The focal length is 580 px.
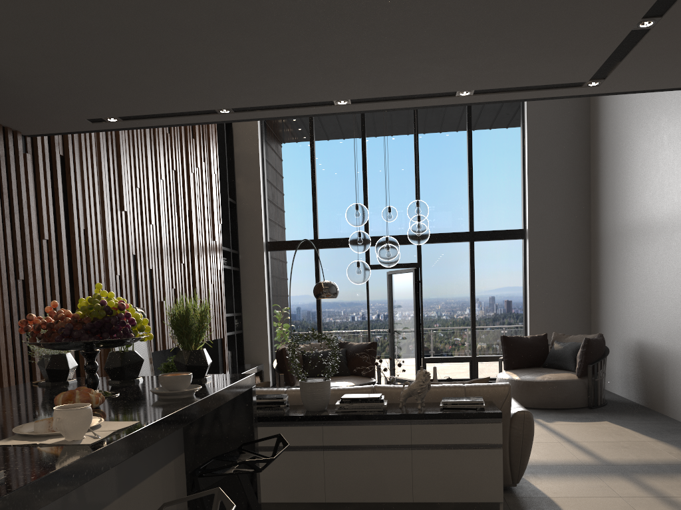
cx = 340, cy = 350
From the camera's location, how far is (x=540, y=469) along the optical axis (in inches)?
188

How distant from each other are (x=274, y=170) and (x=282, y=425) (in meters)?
6.99

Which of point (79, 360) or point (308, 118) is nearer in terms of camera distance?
point (79, 360)

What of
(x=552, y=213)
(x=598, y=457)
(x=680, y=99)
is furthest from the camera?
(x=552, y=213)

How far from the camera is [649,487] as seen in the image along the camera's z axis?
425 centimetres

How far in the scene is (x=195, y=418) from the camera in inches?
66.0

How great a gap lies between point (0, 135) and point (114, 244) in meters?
1.52

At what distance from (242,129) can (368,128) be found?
208 cm

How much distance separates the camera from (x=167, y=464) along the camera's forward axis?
7.21 feet

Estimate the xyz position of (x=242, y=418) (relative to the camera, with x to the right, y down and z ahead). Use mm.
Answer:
(-392, 274, 2328)

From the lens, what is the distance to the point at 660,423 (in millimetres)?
6303

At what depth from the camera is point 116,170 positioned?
521 centimetres

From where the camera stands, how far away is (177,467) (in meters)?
2.29

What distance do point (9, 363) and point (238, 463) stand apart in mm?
2744

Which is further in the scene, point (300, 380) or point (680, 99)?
point (680, 99)

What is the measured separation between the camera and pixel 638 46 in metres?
2.91

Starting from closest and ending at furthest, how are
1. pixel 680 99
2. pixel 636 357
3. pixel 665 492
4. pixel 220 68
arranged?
pixel 220 68, pixel 665 492, pixel 680 99, pixel 636 357

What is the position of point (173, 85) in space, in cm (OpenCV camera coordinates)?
(-91, -145, 319)

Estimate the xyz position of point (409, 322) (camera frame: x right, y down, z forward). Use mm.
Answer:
(1183, -469, 10005)

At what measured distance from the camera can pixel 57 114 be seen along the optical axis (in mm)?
3579

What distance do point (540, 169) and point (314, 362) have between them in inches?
187

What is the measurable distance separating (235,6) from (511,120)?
8.02m

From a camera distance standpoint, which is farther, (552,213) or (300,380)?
(552,213)
